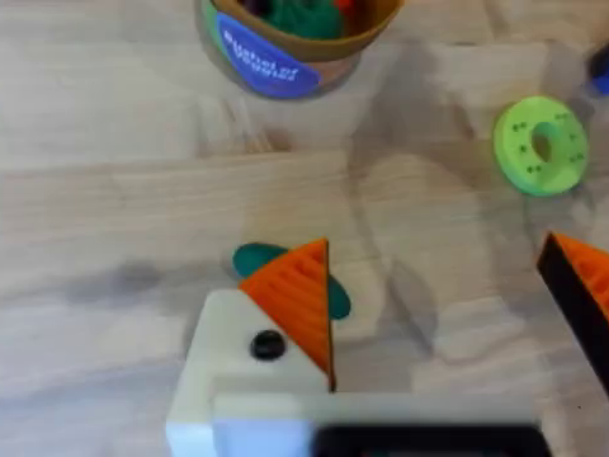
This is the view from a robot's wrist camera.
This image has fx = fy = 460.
**Who's farther from the camera here, the counter at [76, 191] or the spot at [379, 37]?**
The spot at [379, 37].

**camera to the spot at [209, 182] distance pls**
0.339 meters.

**0.2 meters: is the spot at [149, 206] farther than that from the camera? Reply YES or NO.**
YES.

